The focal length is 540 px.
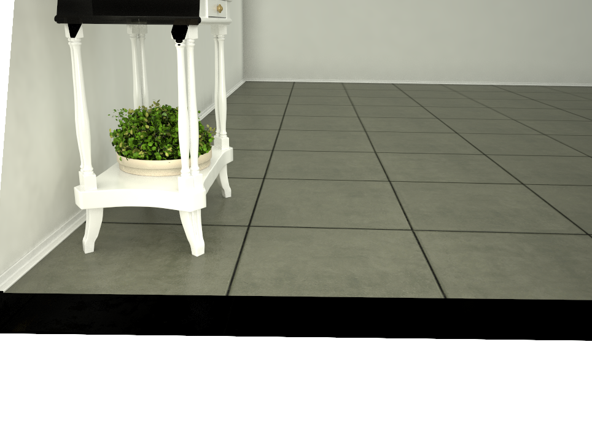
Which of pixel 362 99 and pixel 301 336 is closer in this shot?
pixel 301 336

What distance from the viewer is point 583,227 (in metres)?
2.00

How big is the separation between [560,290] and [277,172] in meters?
1.45

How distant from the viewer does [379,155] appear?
9.83 feet

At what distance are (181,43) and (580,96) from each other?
17.5ft

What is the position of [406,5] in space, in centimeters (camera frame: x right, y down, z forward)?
(131, -257, 625)

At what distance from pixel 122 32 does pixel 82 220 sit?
0.91 m

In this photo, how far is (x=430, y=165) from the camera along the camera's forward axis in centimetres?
281

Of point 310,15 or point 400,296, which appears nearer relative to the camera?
point 400,296

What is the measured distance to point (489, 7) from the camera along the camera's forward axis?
623cm

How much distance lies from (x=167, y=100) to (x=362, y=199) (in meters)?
1.48

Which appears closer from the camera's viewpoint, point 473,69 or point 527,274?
point 527,274

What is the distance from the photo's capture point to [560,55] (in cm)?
640

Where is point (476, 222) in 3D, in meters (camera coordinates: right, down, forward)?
(0.67, 0.00, 2.03)

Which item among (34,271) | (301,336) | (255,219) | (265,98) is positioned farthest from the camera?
(265,98)

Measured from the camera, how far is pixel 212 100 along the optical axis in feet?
14.9

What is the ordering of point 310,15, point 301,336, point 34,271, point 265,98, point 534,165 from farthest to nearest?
point 310,15
point 265,98
point 534,165
point 34,271
point 301,336

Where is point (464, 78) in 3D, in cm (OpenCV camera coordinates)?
(207, -175, 653)

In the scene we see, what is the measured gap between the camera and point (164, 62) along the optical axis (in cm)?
304

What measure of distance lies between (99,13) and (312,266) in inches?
39.5

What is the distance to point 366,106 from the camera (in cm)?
471

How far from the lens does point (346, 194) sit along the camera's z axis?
2319mm

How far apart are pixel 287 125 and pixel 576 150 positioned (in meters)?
1.85
